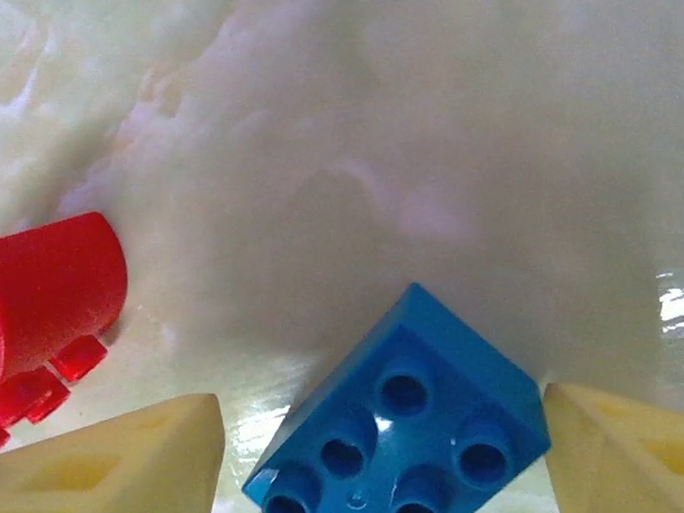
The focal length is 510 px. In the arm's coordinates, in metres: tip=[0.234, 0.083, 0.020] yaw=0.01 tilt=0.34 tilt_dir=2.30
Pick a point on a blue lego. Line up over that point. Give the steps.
Blue lego: pixel (400, 415)
Where the gripper would land: (381, 412)
Gap right in the picture ≈ 0.006 m
Gap up in the picture ≈ 0.005 m
Picture right, in the arm's axes = (cos(yaw), sin(yaw)) = (cos(0.01), sin(0.01)) = (1.000, 0.010)
Picture up, in the arm's axes = (-sin(yaw), cos(yaw)) = (-0.010, 1.000)
Move = gap right × picture right + gap up × picture up = 0.006 × (1.000, 0.010) + 0.005 × (-0.010, 1.000) = (0.006, 0.005) m
Goal = tip + move = (0.234, 0.083) + (0.006, 0.005) = (0.240, 0.088) m
Distance to move = √(0.006² + 0.005²) = 0.008 m
Lined up already (within 0.02 m)? 0.008 < 0.02, so yes
